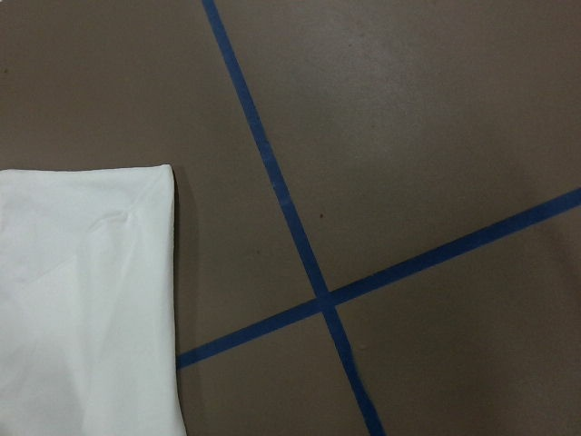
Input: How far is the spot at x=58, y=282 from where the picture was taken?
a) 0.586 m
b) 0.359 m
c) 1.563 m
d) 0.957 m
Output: b)
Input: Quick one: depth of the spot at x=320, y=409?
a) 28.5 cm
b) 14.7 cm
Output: a)
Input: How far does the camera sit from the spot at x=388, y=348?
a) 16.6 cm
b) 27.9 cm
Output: b)
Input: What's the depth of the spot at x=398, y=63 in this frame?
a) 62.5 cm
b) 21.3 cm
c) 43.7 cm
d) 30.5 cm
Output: d)
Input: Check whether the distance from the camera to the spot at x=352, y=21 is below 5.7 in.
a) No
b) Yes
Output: a)
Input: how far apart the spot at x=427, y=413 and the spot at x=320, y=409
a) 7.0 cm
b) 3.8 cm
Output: a)
